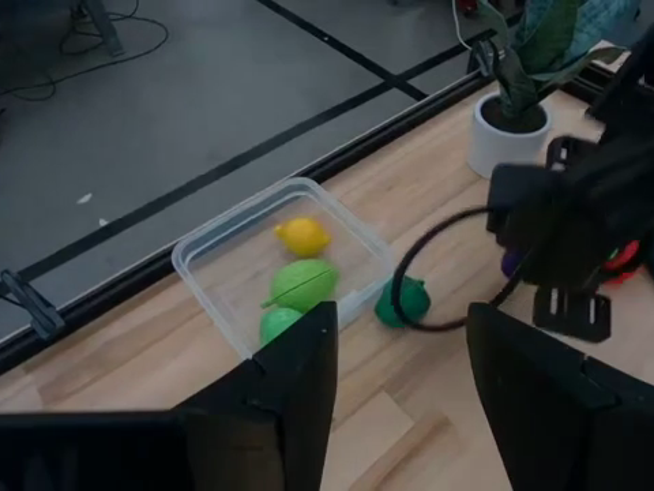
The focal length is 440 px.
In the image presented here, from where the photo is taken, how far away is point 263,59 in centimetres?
246.5

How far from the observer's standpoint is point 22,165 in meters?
2.007

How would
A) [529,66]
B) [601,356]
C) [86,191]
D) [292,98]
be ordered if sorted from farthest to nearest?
1. [292,98]
2. [86,191]
3. [529,66]
4. [601,356]

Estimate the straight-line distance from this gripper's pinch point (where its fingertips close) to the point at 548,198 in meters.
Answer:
0.180

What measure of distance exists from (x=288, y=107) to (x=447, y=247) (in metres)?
1.831

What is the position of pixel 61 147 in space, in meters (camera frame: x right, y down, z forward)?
(-1.179, -0.435, 2.067)

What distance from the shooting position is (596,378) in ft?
0.207

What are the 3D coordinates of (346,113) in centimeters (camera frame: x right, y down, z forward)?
(9.8, -62.7, 210.9)

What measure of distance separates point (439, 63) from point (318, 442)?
257.5 cm

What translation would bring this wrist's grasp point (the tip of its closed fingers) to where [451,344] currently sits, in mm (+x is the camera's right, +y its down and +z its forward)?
(106, 79, 323)

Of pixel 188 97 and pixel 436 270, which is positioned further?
pixel 188 97

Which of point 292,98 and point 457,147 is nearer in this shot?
point 457,147

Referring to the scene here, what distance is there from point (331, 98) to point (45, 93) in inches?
57.28

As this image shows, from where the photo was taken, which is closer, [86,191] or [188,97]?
[86,191]

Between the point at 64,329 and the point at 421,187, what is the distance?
432mm

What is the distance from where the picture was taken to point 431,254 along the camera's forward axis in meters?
0.501

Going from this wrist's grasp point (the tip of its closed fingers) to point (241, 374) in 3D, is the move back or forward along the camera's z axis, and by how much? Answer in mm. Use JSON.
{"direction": "back", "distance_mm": 38}

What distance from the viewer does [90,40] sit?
8.781 ft

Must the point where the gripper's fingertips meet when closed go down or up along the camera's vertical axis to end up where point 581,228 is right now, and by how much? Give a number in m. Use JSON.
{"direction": "up", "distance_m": 0.030}

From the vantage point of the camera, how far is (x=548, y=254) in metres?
0.265

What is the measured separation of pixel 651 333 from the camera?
0.418 m

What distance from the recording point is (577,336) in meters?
0.314

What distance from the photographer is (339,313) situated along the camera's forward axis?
38.7 centimetres

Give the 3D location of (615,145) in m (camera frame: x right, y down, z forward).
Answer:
(0.156, -0.054, 0.225)

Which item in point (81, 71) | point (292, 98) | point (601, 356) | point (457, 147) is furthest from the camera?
point (81, 71)

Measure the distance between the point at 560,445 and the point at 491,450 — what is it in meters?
0.355
